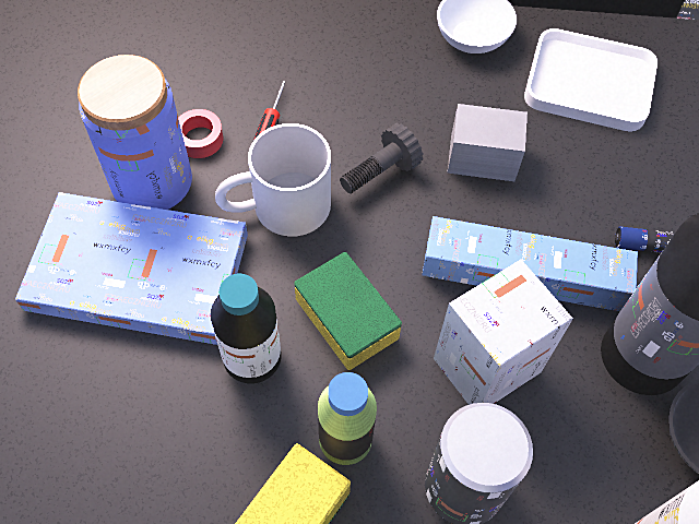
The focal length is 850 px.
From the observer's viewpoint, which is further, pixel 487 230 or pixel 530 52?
pixel 530 52

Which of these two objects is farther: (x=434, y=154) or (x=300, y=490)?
(x=434, y=154)

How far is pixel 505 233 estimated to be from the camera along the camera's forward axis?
2.592ft

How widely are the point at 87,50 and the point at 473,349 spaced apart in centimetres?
56.5

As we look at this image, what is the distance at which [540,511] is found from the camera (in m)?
0.705

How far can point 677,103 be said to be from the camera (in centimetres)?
91.8

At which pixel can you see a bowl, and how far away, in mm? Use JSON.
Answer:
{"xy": [476, 23], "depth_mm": 964}

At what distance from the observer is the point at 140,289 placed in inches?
30.24

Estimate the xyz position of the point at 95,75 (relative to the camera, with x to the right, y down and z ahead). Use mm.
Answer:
(-222, -163, 731)

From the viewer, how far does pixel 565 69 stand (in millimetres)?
935

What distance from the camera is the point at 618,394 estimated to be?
75.7cm

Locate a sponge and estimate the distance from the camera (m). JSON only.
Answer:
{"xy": [347, 310], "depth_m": 0.753}

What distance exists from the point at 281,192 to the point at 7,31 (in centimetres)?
43.0

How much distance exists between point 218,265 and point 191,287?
1.29 inches

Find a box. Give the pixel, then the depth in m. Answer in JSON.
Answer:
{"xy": [500, 334], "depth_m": 0.656}

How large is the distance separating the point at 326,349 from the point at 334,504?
0.503 ft

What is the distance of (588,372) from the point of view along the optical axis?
0.766m

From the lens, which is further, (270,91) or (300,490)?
(270,91)

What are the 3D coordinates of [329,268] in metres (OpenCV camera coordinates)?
(-0.019, 0.005, 0.773)

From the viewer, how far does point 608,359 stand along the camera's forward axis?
0.758 meters
